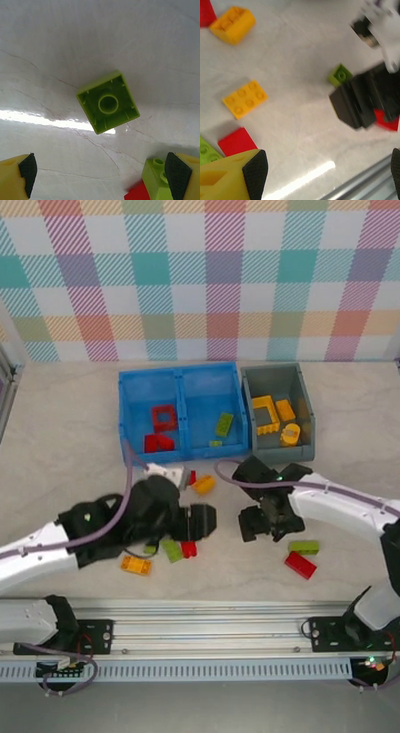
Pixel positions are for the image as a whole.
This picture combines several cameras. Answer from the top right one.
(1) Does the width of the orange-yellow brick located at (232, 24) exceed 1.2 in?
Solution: Yes.
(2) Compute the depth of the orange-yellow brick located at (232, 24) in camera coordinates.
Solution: Estimated at 23.5 cm.
